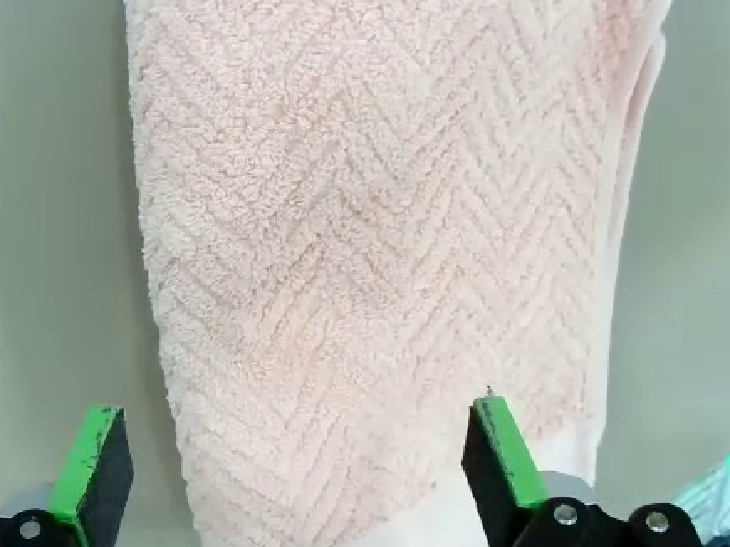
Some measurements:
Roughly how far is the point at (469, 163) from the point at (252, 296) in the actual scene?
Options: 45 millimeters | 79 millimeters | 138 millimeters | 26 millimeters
79 millimeters
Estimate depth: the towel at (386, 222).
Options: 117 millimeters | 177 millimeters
177 millimeters
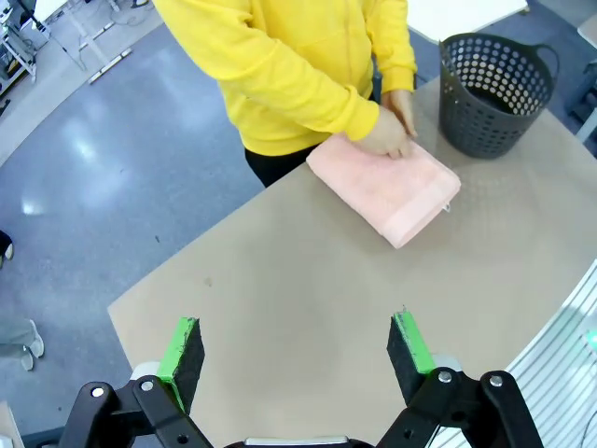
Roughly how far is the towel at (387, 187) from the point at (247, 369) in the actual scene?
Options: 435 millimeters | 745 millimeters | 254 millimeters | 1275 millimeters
435 millimeters
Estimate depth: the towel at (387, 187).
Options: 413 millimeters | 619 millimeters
619 millimeters
